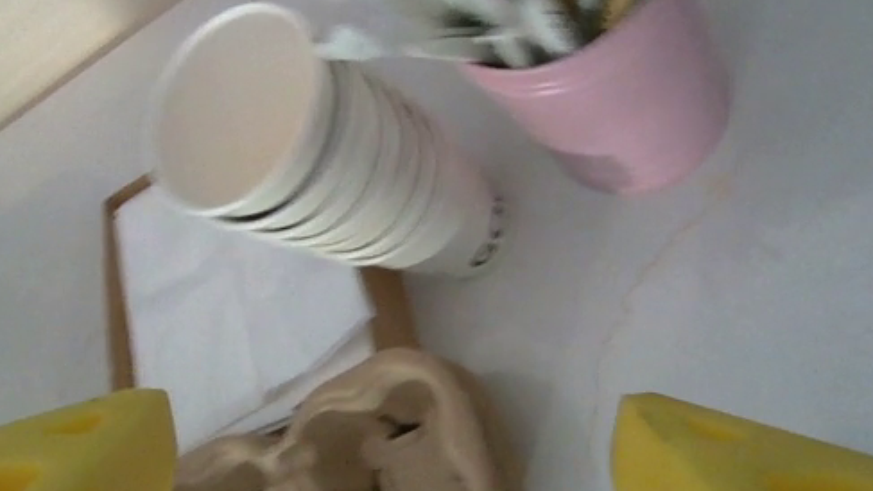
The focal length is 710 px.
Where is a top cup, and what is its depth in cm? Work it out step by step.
Pixel: (241, 110)
Opposite edges: (192, 210), (292, 11)
Span in pixels = √((292 − 192)² + (210 − 11)²) = 223 px
True span ≈ 8.6 cm
Distance from the camera = focal length × true span ÷ span in pixels = 710 × 8.6 ÷ 223 = 27.4 cm
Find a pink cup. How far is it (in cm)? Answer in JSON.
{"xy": [631, 110], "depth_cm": 30.1}
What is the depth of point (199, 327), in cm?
47.2
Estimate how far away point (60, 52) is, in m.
0.72
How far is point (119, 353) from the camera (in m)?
0.49
